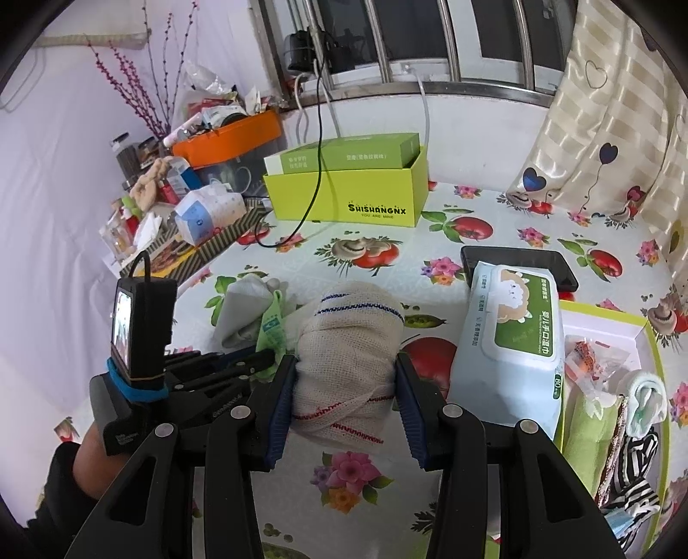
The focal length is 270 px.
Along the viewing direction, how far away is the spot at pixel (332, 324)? 10.6 centimeters
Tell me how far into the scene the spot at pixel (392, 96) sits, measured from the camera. 38.6 centimeters
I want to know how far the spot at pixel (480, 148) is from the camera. 37.4 centimeters
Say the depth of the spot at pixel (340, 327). 10.5 centimeters
